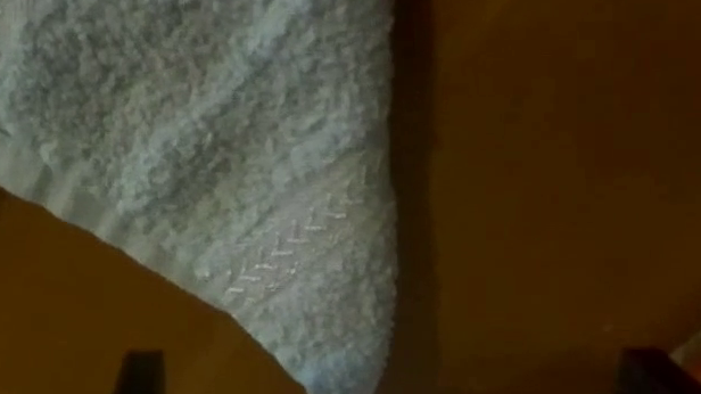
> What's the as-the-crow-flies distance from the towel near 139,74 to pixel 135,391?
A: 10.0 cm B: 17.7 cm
A
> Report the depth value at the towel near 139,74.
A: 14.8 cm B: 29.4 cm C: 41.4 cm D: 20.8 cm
D
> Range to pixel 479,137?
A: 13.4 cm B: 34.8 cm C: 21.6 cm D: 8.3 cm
C
